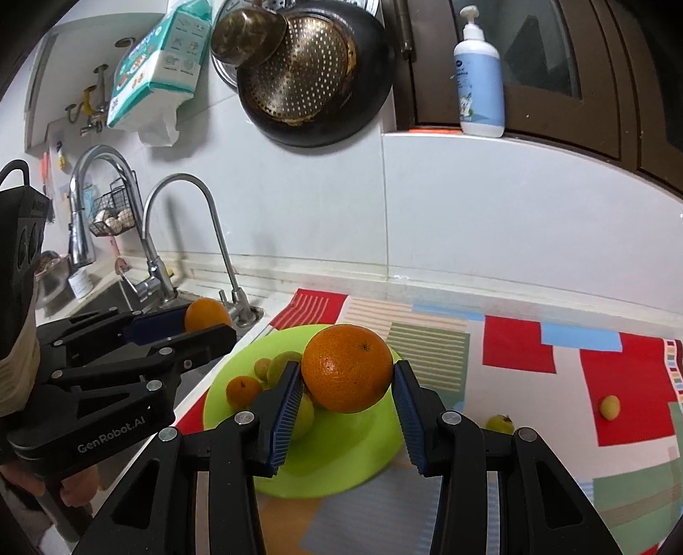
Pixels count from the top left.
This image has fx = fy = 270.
Looking at this photo, what's the depth of the spot at x=204, y=219? Answer in centimeters.
50.4
Less than 31 centimeters from the camera: is that where the spot at x=249, y=192 is? Return a boolean.
False
Find the depth of the spot at x=413, y=305. Answer in centimeters.
37.5
Can you tell if the spot at x=250, y=393 is closer to the camera than the spot at x=343, y=311? Return a boolean.
True
Depth to the spot at x=508, y=101, please. Answer in centimeters.
25.9
What's the distance from my viewpoint to the spot at x=537, y=112? Answer in centimeters.
24.6
How long would a straight line from the spot at x=249, y=192 to the spot at x=537, y=112 be? Answer in centimeters.
47.7
